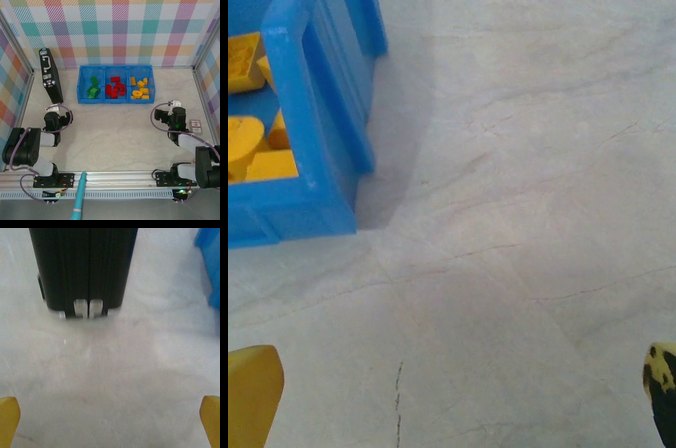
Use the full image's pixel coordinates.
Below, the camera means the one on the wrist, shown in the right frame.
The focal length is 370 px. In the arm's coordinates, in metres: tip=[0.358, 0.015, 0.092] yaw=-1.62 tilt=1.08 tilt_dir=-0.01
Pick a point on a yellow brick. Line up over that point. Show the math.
Yellow brick: pixel (237, 64)
Spot straight below the gripper: (477, 413)
Offset right in the picture ≈ -0.180 m
Offset up in the picture ≈ 0.248 m
Picture right, in the arm's axes = (cos(yaw), sin(yaw)) = (cos(-1.62), sin(-1.62)) = (-0.049, -0.999)
Picture up, in the arm's axes = (-sin(yaw), cos(yaw)) = (0.999, -0.049)
Move = offset right × picture right + offset up × picture up = -0.180 × (-0.049, -0.999) + 0.248 × (0.999, -0.049) = (0.257, 0.168) m
New position = tip + move = (0.358, 0.015) + (0.257, 0.168) = (0.615, 0.183) m
Length of the move = √(0.257² + 0.168²) = 0.307 m
Already lined up (within 0.02 m)? 0.307 ≥ 0.02, so no
